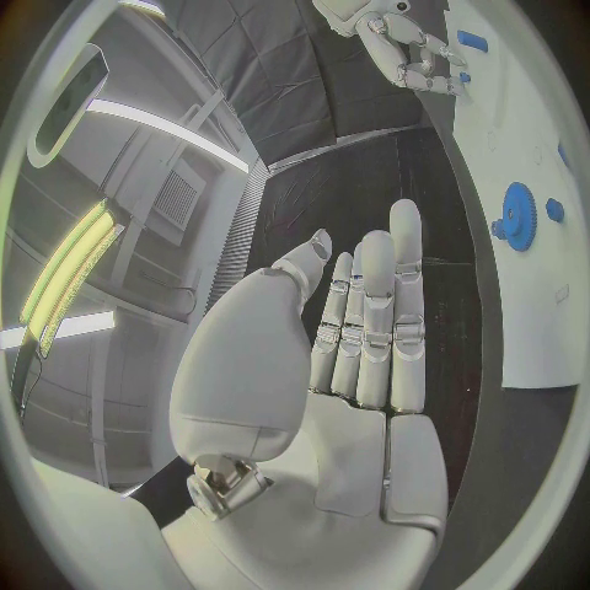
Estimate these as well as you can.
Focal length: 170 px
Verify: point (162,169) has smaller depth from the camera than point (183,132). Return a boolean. false
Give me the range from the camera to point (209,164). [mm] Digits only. 1908
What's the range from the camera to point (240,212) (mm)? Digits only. 1517
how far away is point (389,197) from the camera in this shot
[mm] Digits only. 762
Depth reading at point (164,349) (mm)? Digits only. 1397
